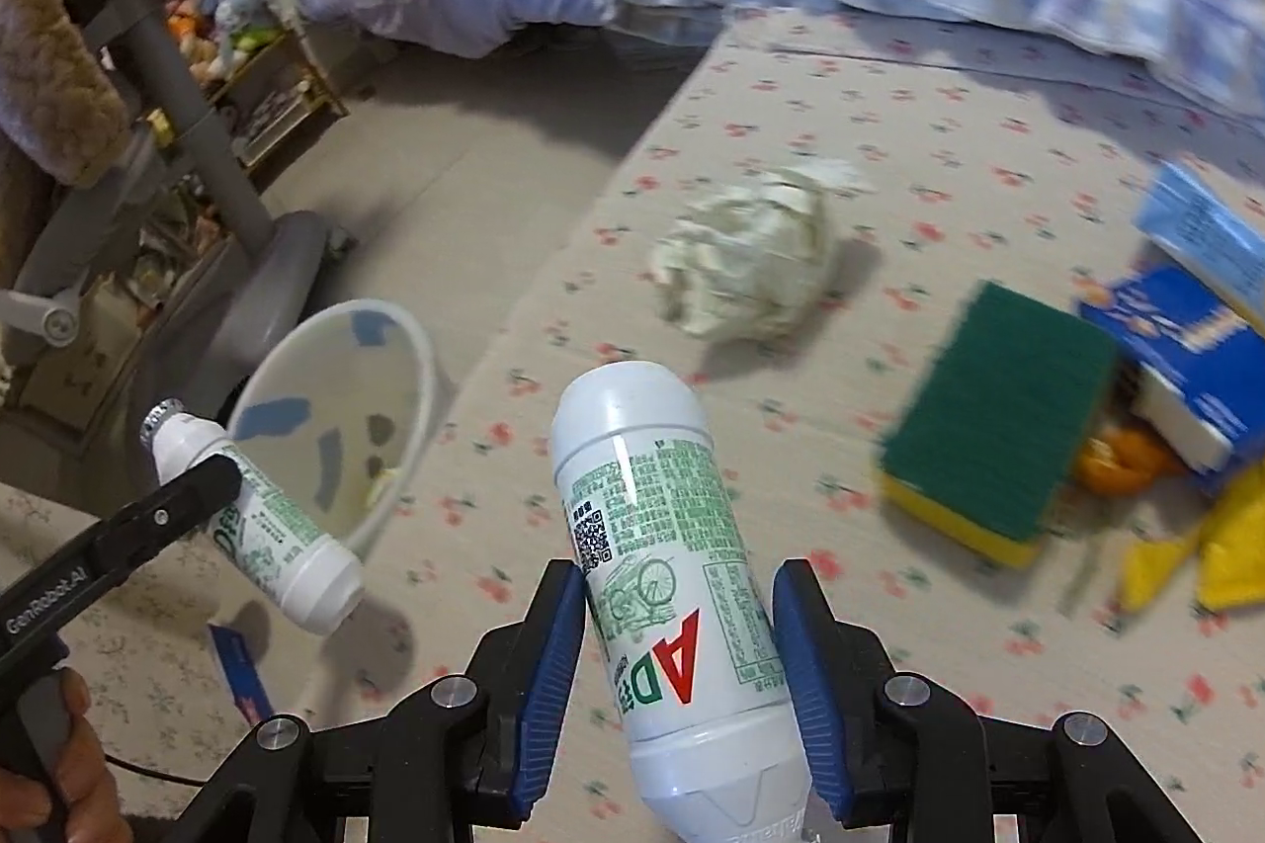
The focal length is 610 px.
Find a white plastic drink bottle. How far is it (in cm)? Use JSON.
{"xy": [679, 617], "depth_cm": 10.0}
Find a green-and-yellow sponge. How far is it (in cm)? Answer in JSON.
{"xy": [981, 452], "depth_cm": 17.4}
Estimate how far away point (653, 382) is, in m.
0.127
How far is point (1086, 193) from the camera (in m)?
0.239
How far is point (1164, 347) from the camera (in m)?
0.164
